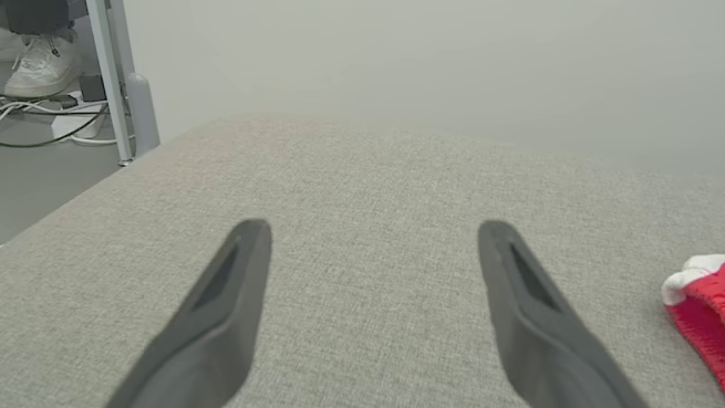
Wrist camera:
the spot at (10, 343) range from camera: 10 in
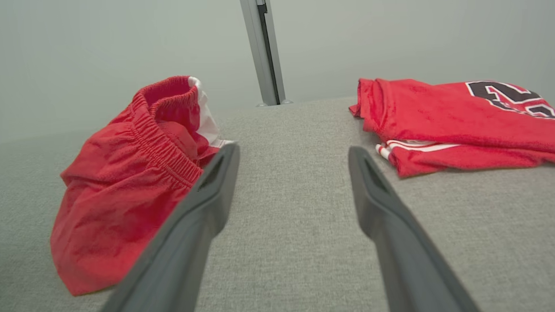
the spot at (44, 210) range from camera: 12 in
